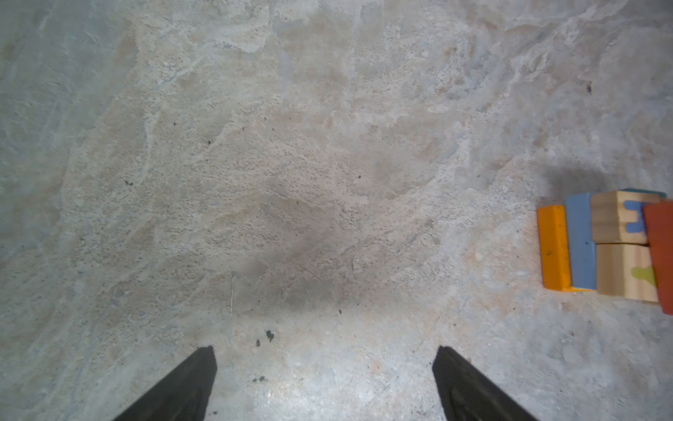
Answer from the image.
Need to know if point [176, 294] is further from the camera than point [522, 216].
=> no
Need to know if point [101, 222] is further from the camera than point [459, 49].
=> no
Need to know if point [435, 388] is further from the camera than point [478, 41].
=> no
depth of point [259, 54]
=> 17.9 centimeters
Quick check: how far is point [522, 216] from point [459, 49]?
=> 13.7 centimeters
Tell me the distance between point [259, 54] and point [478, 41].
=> 18.0 centimeters
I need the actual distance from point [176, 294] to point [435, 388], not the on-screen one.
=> 18.7 centimeters
